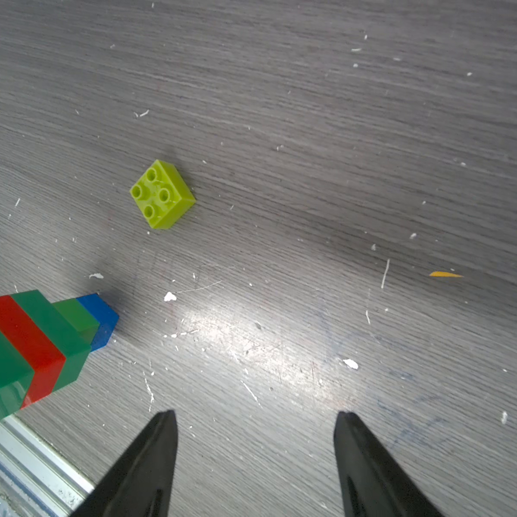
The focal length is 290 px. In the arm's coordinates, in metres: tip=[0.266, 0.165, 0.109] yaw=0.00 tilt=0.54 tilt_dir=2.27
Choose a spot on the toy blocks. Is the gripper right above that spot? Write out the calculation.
Toy blocks: at (14, 344)
Where the gripper would land: (319, 336)
Offset right in the picture ≈ -0.168 m
Offset up in the picture ≈ -0.002 m
Picture right, in the arm's axes = (cos(yaw), sin(yaw)) = (cos(0.00), sin(0.00)) = (1.000, 0.000)
Picture up, in the arm's axes = (-sin(yaw), cos(yaw)) = (0.000, 1.000)
Move = offset right × picture right + offset up × picture up = -0.168 × (1.000, 0.000) + (-0.002) × (0.000, 1.000) = (-0.168, -0.002) m
Goal = tip + move = (0.266, 0.165) + (-0.168, -0.002) = (0.098, 0.163) m
Length of the move = √((-0.168)² + (-0.002)²) = 0.168 m
Lined up (within 0.02 m)? 0.168 ≥ 0.02, so no
